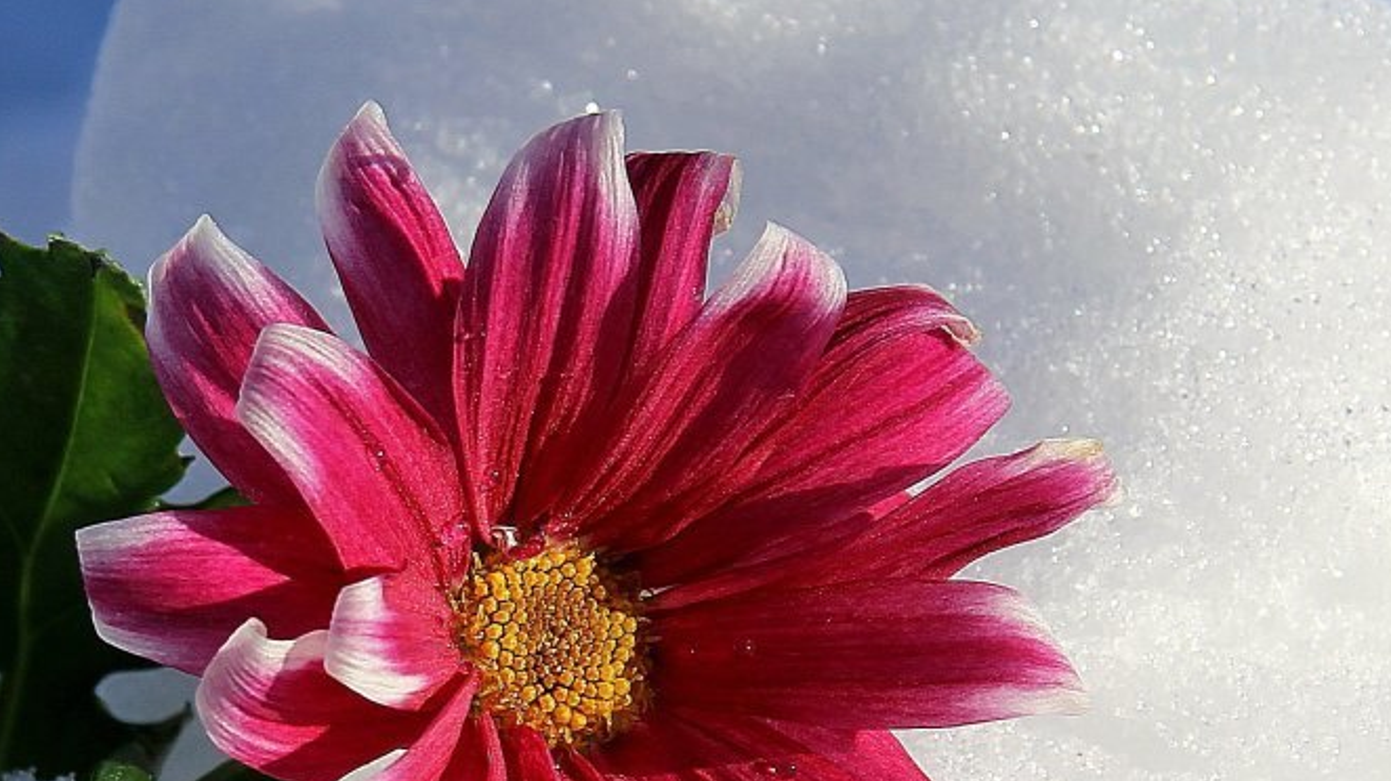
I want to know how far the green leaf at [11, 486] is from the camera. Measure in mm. Approx. 320 millimetres
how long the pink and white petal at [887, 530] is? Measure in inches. Approx. 1.4 inches
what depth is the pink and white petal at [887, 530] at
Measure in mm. Approx. 295 millimetres
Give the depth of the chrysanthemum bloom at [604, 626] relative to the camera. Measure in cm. Approx. 29.7 centimetres
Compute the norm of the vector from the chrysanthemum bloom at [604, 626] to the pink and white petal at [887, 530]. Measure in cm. Approx. 2.2 centimetres
